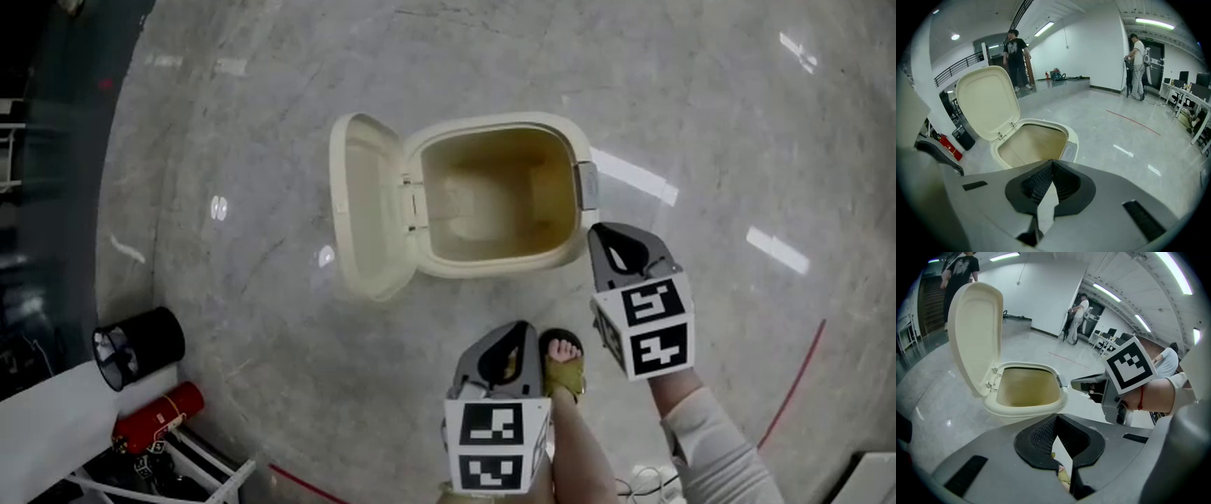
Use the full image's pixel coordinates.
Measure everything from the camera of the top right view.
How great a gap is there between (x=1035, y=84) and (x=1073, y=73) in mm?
1474

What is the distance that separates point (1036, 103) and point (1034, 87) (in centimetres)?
71.5

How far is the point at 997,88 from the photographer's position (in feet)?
0.68

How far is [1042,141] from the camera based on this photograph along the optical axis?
0.37 m

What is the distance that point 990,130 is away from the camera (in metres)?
0.21

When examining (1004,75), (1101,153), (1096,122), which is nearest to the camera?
(1004,75)

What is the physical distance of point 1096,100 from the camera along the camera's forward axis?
51.70 inches

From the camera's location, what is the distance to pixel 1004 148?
0.26m

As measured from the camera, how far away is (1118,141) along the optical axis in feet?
1.81

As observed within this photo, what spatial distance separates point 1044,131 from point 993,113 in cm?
20.8

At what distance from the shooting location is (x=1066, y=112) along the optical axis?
42.17 inches

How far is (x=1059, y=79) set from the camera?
2.50m

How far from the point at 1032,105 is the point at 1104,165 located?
4.410 feet

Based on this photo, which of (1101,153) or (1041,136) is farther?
(1101,153)

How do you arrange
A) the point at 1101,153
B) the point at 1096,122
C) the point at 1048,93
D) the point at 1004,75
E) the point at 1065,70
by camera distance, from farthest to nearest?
the point at 1065,70
the point at 1048,93
the point at 1096,122
the point at 1101,153
the point at 1004,75

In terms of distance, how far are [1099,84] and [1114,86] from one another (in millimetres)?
458

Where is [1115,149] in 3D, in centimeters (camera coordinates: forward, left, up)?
(49.6, -52.3, -20.9)

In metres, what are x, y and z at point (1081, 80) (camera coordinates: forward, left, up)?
(2.030, -0.889, 1.384)

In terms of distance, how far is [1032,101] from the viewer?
50.96 inches

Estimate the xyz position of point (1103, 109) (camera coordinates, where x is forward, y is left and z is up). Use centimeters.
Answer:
(102.7, -79.9, 25.1)

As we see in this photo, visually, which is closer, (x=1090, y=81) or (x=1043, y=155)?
(x=1043, y=155)

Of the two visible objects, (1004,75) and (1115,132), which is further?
(1115,132)

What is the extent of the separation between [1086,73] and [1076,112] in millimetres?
1982
